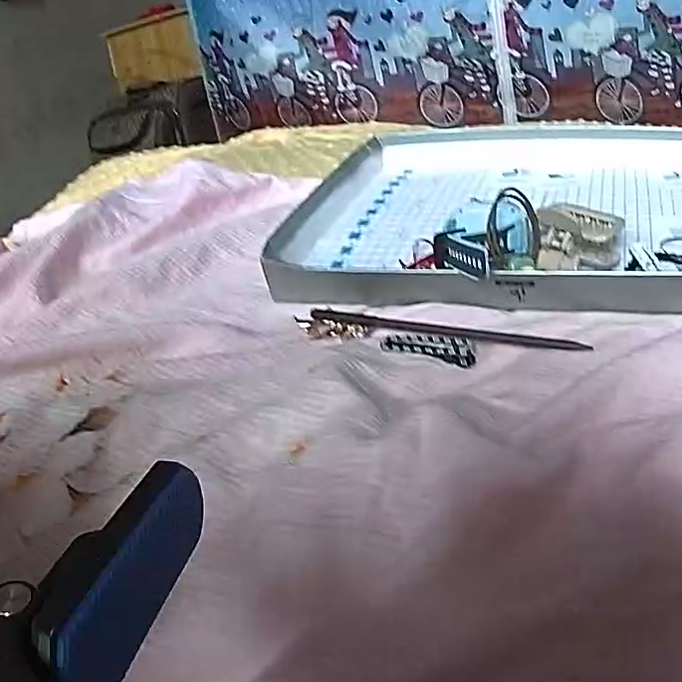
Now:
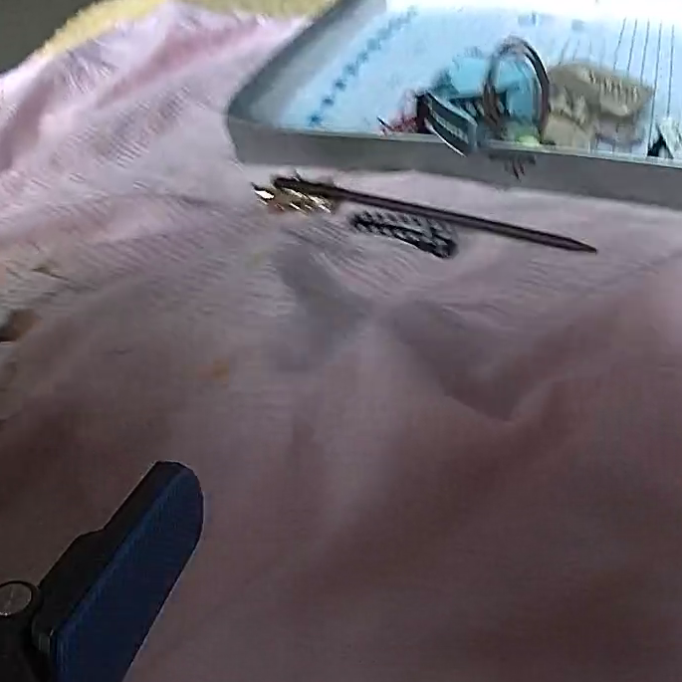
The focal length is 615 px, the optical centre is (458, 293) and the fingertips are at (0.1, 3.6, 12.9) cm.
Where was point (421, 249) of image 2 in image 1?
[446, 362]
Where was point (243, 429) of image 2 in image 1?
[328, 486]
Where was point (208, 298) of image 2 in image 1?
[274, 397]
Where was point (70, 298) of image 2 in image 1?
[144, 399]
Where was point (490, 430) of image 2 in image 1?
[526, 475]
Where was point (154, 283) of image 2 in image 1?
[221, 388]
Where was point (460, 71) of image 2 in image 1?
[464, 216]
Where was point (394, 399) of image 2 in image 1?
[450, 456]
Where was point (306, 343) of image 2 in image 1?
[372, 421]
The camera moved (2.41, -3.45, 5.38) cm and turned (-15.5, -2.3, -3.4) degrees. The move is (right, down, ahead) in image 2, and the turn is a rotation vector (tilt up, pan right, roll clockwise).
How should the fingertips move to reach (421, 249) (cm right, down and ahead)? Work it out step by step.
Match in image 1: (446, 362)
Lens distortion: small
Corrected for the turn = (446, 362) rotated by (15.5, 2.3, 3.4) degrees = (472, 194)
Shift in y = 194 - 249 = -55 px
Pixels from centre = 194 - 293 = -99 px
Depth = (focal length × move down - pixels from centre × move ahead) / shift = (615 × (-3.45) - (-99) × 5.38) / (-55) = (-2121.75 - (-532.62)) / (-55) = -1589.13 / (-55) = 28.9 cm
Right of the camera = (x - centre x) × depth / focal length = (421 - 458) × 28.9 / 615 = -1.7 cm
Down from the camera = (y - centre y) × depth / focal length = (249 - 293) × 28.9 / 615 = -2.1 cm
From the fingertips = (right, down, depth) - fingertips = (-1.7, -2.1, 28.9) - (0.1, 3.6, 12.9) = (-1.8, -5.7, 16.0) cm
Between the fingers? no
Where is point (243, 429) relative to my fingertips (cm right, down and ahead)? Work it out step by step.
Match in image 1: (328, 486)
Lens distortion: significant, but it mostly cancels in the depth
Corrected for the turn = (328, 486) rotated by (15.5, 2.3, 3.4) degrees = (353, 306)
Shift in y = 306 - 429 = -123 px
Pixels from centre = 306 - 293 = 13 px
Depth = (focal length × move down - pixels from centre × move ahead) / shift = (615 × (-3.45) - 13 × 5.38) / (-123) = (-2121.75 - 69.94) / (-123) = -2191.69 / (-123) = 17.8 cm
Right of the camera ≈ -6.6 cm
Down from the camera ≈ 4.2 cm
From the fingertips = (right, down, depth) - fingertips = (-6.6, 4.2, 17.8) - (0.1, 3.6, 12.9) = (-6.7, 0.6, 4.9) cm
Between the fingers? no
